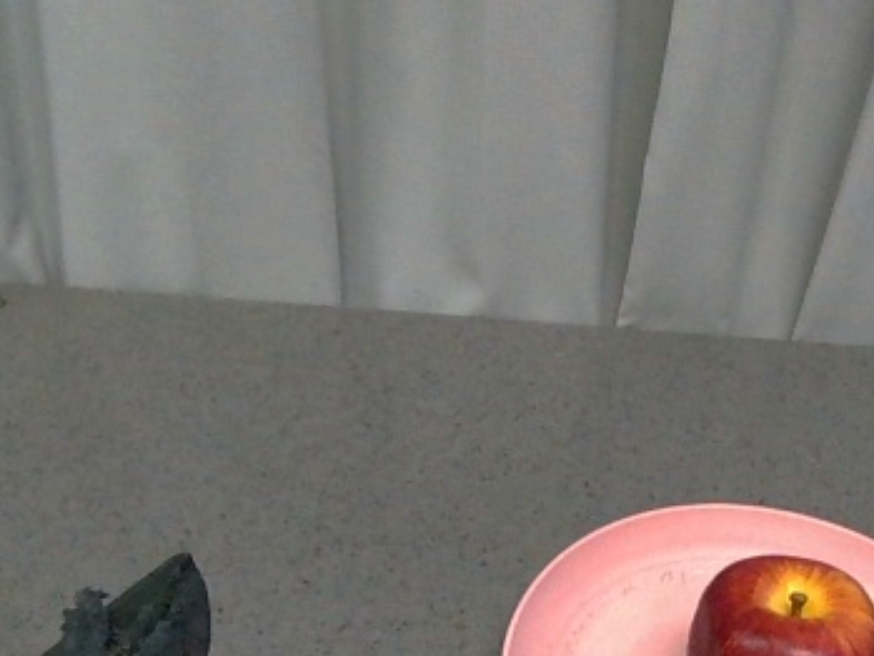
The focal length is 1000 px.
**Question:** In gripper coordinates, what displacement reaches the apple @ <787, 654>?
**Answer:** Right by 8.9 centimetres, then down by 19.9 centimetres, then forward by 19.7 centimetres

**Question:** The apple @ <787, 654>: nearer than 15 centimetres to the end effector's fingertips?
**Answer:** No

